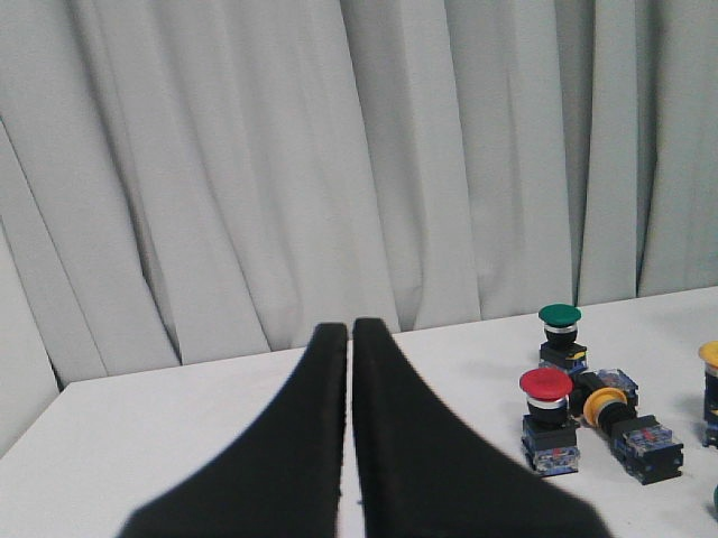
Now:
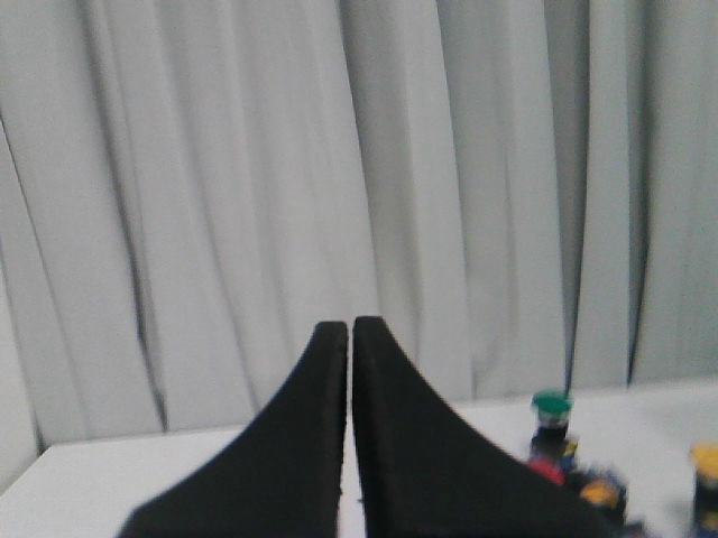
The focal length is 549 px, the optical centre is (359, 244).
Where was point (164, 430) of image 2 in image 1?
[178, 363]
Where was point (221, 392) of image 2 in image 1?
[231, 324]
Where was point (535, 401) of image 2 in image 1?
[543, 310]
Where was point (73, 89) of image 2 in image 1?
[46, 19]
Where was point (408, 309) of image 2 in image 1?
[412, 231]
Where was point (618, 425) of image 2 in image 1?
[627, 330]
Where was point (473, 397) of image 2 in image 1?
[481, 313]
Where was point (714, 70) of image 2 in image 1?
out of view
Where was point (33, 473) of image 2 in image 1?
[54, 412]
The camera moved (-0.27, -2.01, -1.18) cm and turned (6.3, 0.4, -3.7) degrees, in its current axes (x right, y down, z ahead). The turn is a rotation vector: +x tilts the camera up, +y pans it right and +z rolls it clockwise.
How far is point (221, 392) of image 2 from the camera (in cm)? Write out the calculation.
Same point in image 1: (231, 324)
Lens distortion: small
Corrected for the turn = (231, 324) rotated by (-6.3, -0.4, 3.7) degrees = (217, 378)
Parallax in y = 378 - 392 = -14 px
Pixels from centre = 378 - 244 = 134 px
Depth = (focal length × move down - pixels from centre × move ahead) / parallax = (549 × (-2.01) - 134 × (-1.18)) / (-14) = (-1103.49 - (-158.12)) / (-14) = -945.37 / (-14) = 67.5 cm
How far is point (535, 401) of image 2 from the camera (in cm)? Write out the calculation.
Same point in image 1: (543, 310)
Lens distortion: small
Corrected for the turn = (543, 310) rotated by (-6.3, -0.4, 3.7) degrees = (536, 384)
Parallax in y = 384 - 401 = -17 px
Pixels from centre = 384 - 244 = 140 px
Depth = (focal length × move down - pixels from centre × move ahead) / parallax = (549 × (-2.01) - 140 × (-1.18)) / (-17) = (-1103.49 - (-165.2)) / (-17) = -938.29 / (-17) = 55.2 cm
